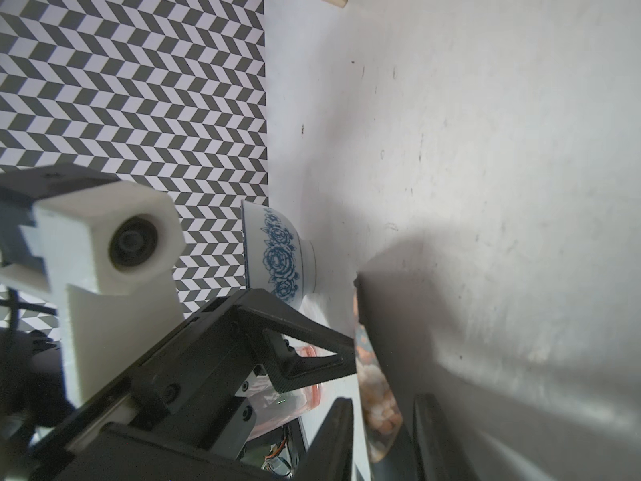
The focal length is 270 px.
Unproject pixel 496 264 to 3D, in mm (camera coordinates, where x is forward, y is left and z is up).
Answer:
(61, -44, -6)

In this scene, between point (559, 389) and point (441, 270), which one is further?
point (441, 270)

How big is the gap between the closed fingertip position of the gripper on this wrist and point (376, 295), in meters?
0.047

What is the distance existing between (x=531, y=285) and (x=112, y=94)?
0.667 metres

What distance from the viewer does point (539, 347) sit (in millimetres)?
52

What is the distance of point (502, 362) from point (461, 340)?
0.014 meters

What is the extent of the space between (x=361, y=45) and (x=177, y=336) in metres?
0.157

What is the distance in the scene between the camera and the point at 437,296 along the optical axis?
0.084m

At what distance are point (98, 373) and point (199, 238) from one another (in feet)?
1.742

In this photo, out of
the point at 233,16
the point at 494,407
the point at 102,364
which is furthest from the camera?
the point at 233,16

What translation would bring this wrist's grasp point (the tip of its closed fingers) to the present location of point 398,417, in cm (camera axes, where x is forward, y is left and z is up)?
(0.0, -1.2, -0.6)

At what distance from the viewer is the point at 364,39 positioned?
0.125 meters

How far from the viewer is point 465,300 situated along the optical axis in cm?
7.2

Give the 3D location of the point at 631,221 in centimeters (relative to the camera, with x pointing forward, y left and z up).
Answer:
(3.6, -5.1, 0.3)

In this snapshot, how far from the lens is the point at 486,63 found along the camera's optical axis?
61 millimetres

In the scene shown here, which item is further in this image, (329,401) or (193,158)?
(193,158)

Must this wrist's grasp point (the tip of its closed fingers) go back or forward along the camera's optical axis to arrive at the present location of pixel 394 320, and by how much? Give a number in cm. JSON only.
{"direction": "forward", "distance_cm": 2.0}

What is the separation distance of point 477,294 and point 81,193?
0.415 ft

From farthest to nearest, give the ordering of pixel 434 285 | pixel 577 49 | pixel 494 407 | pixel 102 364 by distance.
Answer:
pixel 102 364
pixel 434 285
pixel 494 407
pixel 577 49

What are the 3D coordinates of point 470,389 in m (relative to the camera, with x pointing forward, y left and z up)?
(0.072, -0.045, -0.042)

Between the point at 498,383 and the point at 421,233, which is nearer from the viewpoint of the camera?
the point at 498,383

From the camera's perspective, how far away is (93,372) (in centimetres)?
11.7

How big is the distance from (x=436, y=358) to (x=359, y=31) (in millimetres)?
140

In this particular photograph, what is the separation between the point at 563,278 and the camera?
0.152 feet

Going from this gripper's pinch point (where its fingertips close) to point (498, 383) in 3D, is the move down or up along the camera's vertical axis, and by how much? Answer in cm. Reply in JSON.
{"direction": "up", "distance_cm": 1.9}

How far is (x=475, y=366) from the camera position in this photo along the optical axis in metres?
0.070

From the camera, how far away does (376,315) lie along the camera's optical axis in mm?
127
